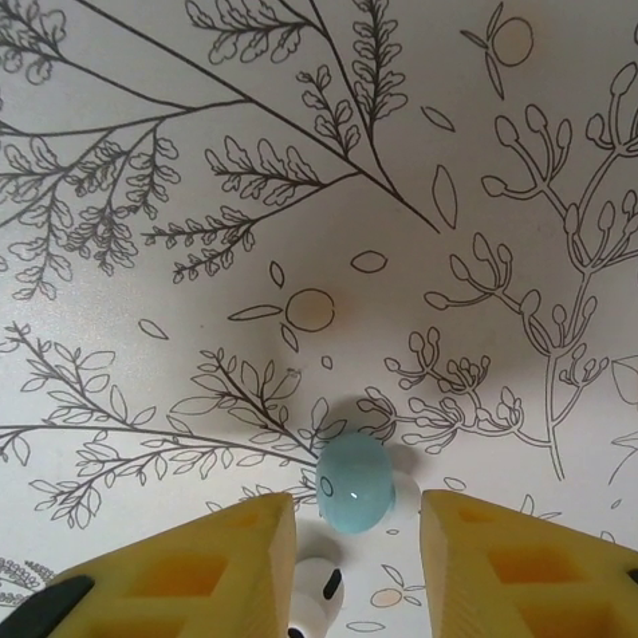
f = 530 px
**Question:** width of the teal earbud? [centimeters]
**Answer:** 1.6 centimeters

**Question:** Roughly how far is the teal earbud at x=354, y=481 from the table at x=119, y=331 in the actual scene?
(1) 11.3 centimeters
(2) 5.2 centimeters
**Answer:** 2

